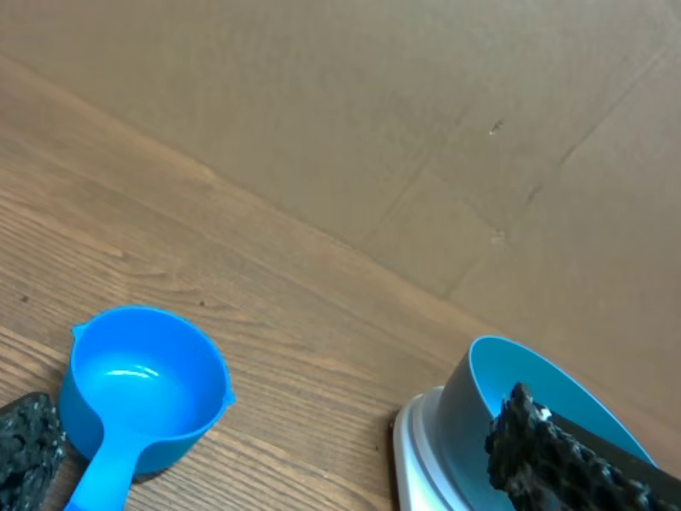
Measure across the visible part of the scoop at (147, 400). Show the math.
Real size ≈ 9.0 cm
Edge pixels: (147, 307), (147, 474)
Size in pixels = 474 - 307 = 167 px
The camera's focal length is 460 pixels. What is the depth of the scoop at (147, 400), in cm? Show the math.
Depth = focal length * real size / size in pixels = 460 * 9.0 / 167 = 24.8 cm
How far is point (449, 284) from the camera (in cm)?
66.5
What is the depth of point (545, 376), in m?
0.379
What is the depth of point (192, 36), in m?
0.543
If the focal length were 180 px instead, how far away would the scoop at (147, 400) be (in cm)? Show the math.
Depth = focal length * real size / size in pixels = 180 * 9.0 / 167 = 9.7 cm
